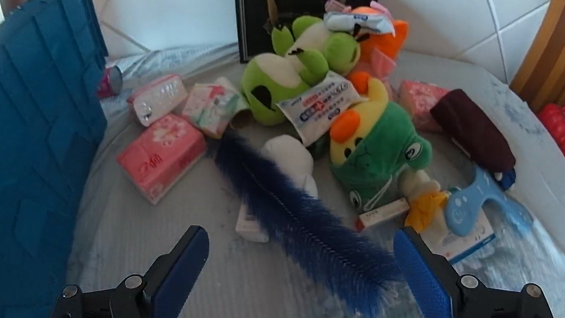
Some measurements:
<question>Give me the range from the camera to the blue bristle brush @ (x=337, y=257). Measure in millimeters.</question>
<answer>roughly 223 millimeters</answer>
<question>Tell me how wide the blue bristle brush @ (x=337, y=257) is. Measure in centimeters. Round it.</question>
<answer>roughly 6 centimeters</answer>
